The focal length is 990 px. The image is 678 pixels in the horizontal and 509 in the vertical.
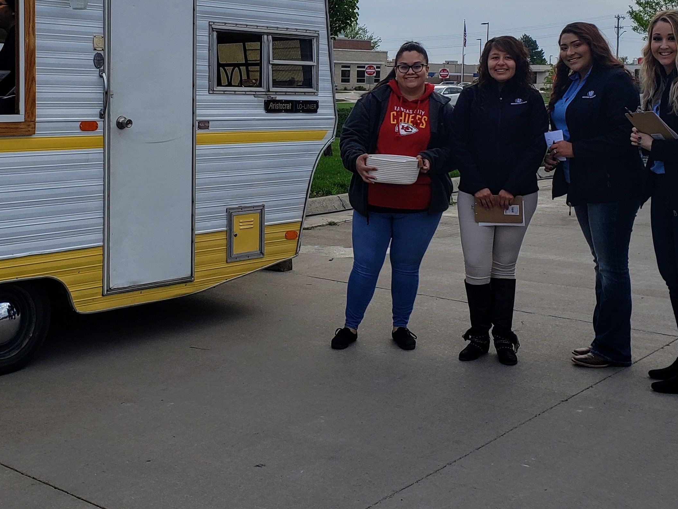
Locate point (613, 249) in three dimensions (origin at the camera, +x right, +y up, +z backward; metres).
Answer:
(1.63, 0.03, -5.86)

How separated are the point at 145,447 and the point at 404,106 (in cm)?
278

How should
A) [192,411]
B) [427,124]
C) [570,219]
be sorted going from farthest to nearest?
[570,219] > [427,124] > [192,411]

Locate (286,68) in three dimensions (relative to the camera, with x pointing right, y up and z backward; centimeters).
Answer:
(-39, 137, -733)

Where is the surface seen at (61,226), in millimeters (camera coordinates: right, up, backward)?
(-1678, 170, -6034)

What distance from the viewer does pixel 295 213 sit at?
7.55 m

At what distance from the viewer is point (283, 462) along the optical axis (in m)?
4.63

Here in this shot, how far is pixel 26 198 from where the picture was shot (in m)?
5.82

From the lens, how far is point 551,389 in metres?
5.69

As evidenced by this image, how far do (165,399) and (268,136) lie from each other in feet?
7.82

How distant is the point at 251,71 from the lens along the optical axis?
279 inches

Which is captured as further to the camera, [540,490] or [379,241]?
[379,241]

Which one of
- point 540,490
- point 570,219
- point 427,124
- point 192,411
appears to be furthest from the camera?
point 570,219

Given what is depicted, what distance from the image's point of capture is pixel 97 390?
5.69 meters

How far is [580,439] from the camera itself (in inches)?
193

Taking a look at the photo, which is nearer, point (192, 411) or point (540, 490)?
point (540, 490)

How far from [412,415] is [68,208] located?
96.4 inches

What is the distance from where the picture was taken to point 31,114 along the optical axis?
5.79m

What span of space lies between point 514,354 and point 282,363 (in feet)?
4.81

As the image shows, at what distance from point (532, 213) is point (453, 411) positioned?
55.6 inches

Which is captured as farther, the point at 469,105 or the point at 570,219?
the point at 570,219

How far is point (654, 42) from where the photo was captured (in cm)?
550

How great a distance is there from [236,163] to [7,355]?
203 cm
